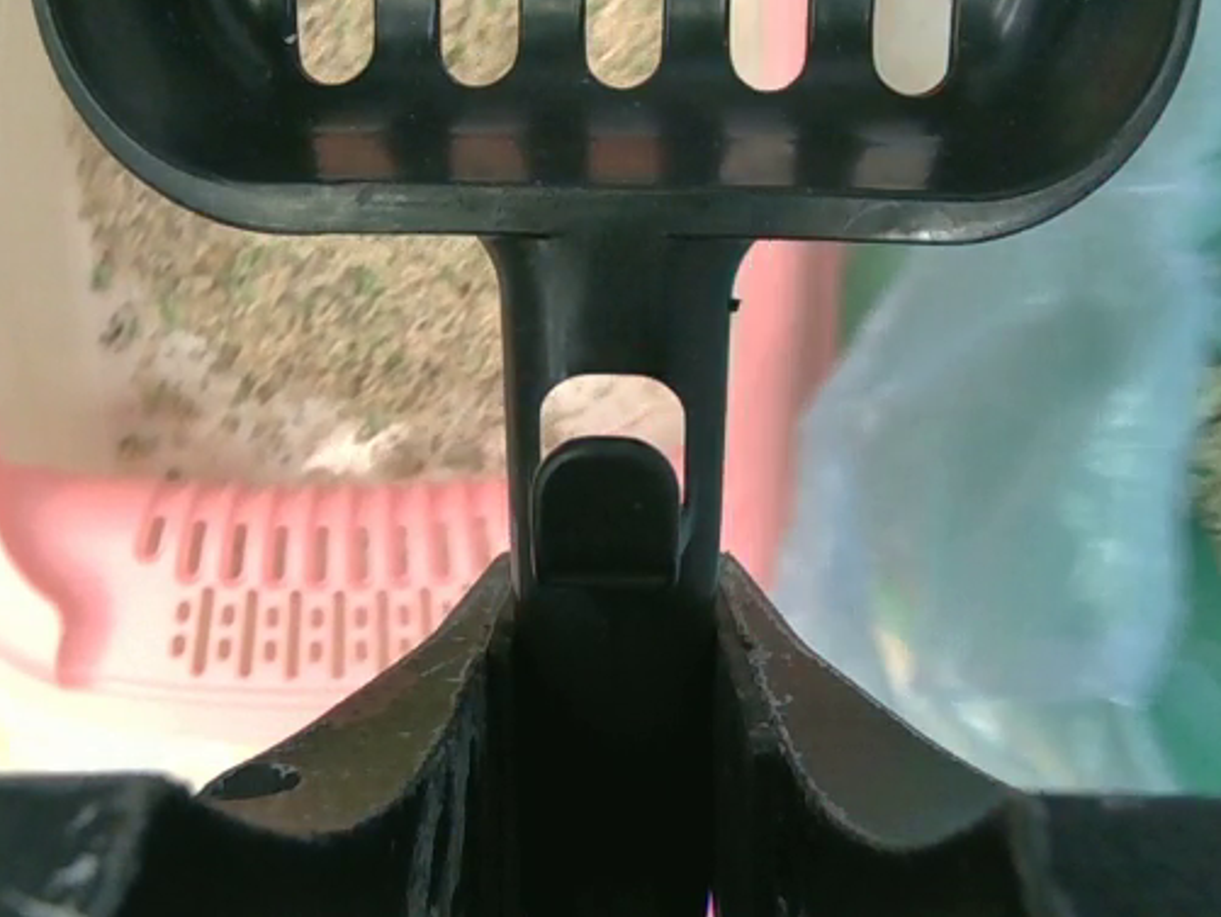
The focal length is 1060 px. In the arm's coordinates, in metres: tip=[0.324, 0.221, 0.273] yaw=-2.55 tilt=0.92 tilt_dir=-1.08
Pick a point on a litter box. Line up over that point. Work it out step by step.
Litter box: at (203, 602)
Spot straight below the gripper: (624, 577)
Error right in the image ≈ -0.104 m
Error up in the image ≈ -0.022 m
Image right, in the arm's axes = (cos(yaw), sin(yaw)) = (cos(-2.55), sin(-2.55)) = (-0.830, -0.558)
Image up, in the arm's axes = (-sin(yaw), cos(yaw)) = (0.558, -0.830)
Move = error right × image right + error up × image up = -0.104 × (-0.830, -0.558) + (-0.022) × (0.558, -0.830) = (0.074, 0.076) m
Goal = tip + move = (0.324, 0.221) + (0.074, 0.076) = (0.398, 0.297) m
Distance to move = √(0.074² + 0.076²) = 0.106 m
Already lined up (within 0.02 m)? 0.106 ≥ 0.02, so no
